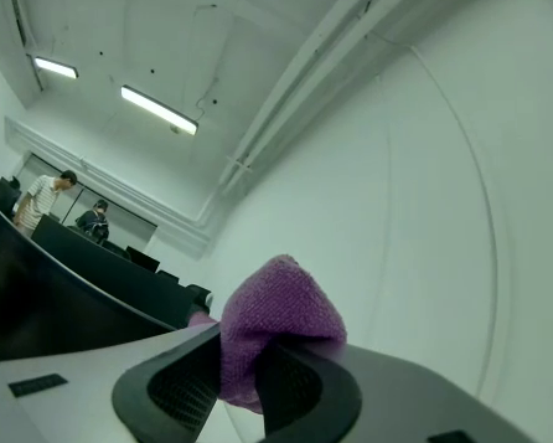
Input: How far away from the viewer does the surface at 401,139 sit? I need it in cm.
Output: roughly 71.0 cm
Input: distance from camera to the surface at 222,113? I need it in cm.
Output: roughly 249.2 cm
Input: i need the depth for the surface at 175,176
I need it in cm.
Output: roughly 315.2 cm
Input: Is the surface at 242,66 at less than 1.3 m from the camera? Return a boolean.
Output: false
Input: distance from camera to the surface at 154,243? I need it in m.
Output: roughly 2.953 m
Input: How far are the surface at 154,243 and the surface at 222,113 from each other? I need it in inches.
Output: roughly 100.3 in
